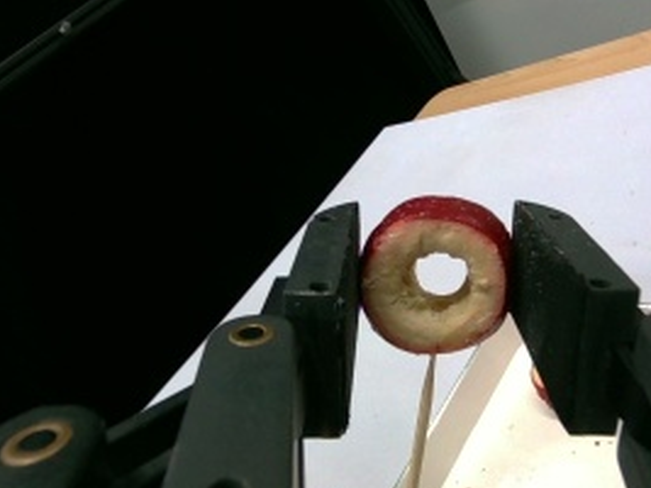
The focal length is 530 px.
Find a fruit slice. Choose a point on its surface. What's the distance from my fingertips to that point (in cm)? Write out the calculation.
Where the fingertips would meet: pixel (433, 242), depth ≈ 11.2 cm
Fruit slice: pixel (430, 323), depth ≈ 8.9 cm
Ahead = object depth - fingertip depth = 8.9 - 11.2 = -2.3 cm
Right of the fingertips ≈ -0.2 cm
Down from the fingertips ≈ 1.2 cm
Straight-line distance = sqrt(ahead^2 + right^2 + down^2) = sqrt((-2.3)^2 + (-0.2)^2 + 1.2^2) = 2.6 cm
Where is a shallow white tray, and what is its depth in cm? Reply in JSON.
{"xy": [505, 457], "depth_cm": 22.7}
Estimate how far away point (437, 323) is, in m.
0.089
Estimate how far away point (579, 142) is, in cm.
37.0
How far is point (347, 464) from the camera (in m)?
0.284
